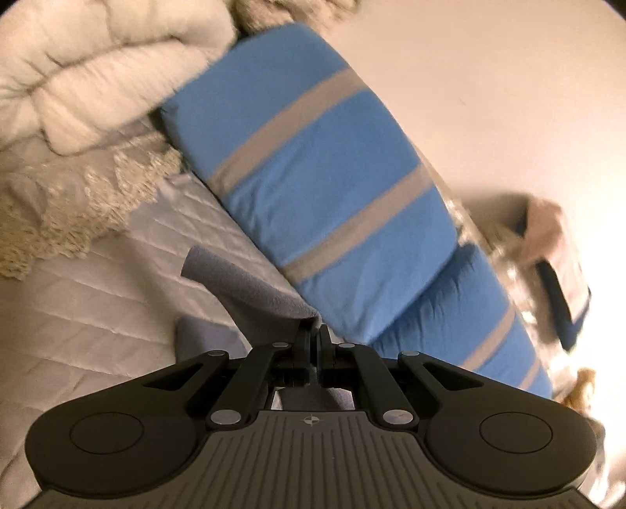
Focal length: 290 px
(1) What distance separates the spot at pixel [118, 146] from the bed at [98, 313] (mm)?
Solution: Approximately 208 mm.
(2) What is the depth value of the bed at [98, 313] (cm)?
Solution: Approximately 19.2 cm.
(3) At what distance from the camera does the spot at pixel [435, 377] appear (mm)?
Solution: Approximately 80 mm.
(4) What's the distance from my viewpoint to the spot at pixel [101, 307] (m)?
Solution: Approximately 0.197 m.
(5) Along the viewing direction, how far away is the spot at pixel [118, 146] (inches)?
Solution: Approximately 10.8 in.
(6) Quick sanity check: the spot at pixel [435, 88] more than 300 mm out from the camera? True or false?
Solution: True.
